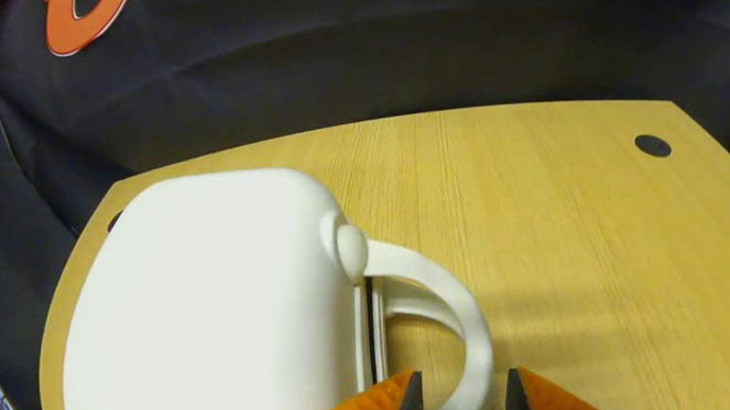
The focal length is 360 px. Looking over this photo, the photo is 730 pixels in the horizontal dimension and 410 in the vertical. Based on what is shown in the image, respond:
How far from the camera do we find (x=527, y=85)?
44.5cm

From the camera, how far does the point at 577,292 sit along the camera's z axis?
0.237 metres

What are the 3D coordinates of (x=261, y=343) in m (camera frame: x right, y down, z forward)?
(-0.048, 0.064, 0.136)

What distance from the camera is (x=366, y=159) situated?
45.1cm

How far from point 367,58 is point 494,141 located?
216 millimetres

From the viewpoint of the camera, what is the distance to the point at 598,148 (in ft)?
1.181

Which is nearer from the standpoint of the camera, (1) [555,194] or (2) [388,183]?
(1) [555,194]

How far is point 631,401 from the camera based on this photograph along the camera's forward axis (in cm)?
15.1

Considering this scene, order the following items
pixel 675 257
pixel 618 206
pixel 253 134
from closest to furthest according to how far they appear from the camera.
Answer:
pixel 675 257 → pixel 618 206 → pixel 253 134

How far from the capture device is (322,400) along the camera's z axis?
0.124 meters

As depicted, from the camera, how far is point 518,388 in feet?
0.351

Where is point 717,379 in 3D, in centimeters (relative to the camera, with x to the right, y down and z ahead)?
(25.0, 15.1, 12.9)

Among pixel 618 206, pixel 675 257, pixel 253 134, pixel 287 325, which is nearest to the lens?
pixel 287 325

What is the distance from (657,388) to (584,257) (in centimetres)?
14.8

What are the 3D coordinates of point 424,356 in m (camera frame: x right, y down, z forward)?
(0.037, 0.123, 0.228)

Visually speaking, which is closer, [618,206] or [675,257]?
[675,257]

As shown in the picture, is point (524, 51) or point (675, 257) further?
point (524, 51)

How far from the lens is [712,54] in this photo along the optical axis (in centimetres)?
31.5

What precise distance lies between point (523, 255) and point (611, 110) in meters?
0.343

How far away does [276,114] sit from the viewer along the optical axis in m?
0.529

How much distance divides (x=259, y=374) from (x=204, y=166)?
53.6 cm

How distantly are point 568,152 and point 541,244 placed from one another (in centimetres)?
16.7

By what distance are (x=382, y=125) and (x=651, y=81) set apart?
44.3 cm
